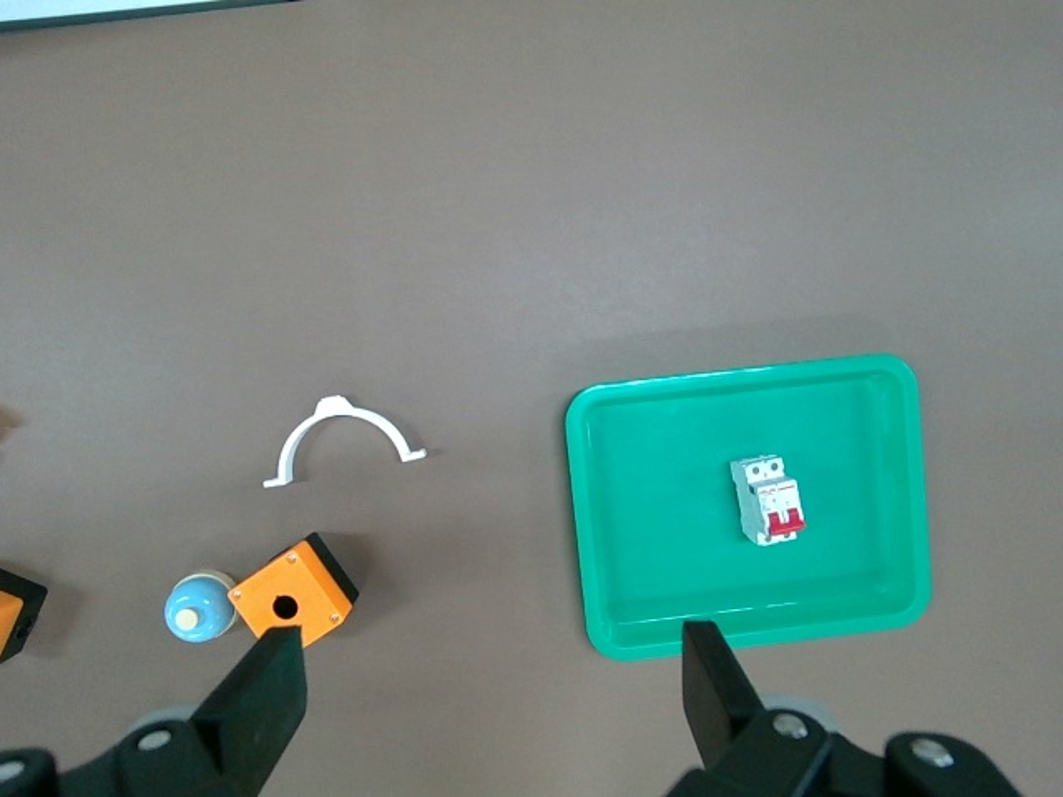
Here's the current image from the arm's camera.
Report the depth value at the green tray at <666, 555>. Report lengths in inches. Return JSON.
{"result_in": 24.8}
How wide does the green tray at <666, 555> measure (inches)? Return JSON.
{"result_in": 13.1}
